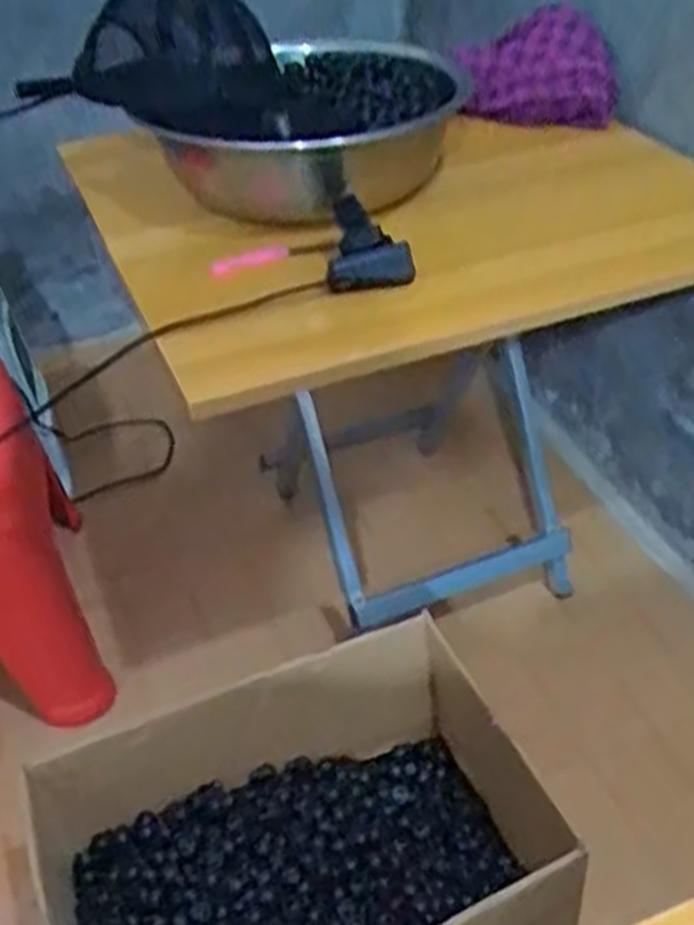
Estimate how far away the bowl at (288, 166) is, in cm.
102.9
